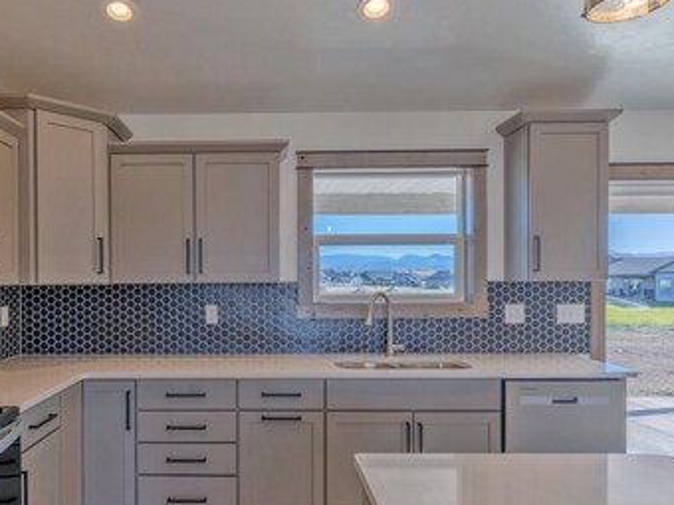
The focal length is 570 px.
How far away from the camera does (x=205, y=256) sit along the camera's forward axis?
325 centimetres

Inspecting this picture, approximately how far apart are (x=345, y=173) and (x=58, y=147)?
169 centimetres

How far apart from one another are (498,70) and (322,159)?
1.07 m

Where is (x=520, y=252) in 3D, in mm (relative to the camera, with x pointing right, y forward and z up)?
(1022, 3455, -11)

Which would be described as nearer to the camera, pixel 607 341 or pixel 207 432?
pixel 207 432

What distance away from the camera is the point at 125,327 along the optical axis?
3.39 meters

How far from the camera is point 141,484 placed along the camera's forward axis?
9.13 ft

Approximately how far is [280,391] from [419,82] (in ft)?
6.19

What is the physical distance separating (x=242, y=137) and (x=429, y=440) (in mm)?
2050

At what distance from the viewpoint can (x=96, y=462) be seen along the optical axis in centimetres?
276

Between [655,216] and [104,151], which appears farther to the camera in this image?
[655,216]

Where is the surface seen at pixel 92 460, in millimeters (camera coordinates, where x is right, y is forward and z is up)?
(-1271, 2759, -1080)

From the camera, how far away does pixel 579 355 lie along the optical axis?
3.64 meters

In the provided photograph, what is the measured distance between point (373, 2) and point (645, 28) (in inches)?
53.4

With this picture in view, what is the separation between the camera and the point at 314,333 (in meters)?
3.53

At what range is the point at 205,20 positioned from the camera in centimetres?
280

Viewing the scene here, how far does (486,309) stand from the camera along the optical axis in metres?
3.64

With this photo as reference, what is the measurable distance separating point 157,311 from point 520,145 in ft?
7.69

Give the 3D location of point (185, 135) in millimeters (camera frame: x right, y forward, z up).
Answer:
(-954, 3494, 721)

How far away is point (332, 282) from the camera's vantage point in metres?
3.62

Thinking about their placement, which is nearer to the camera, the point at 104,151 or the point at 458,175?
the point at 104,151
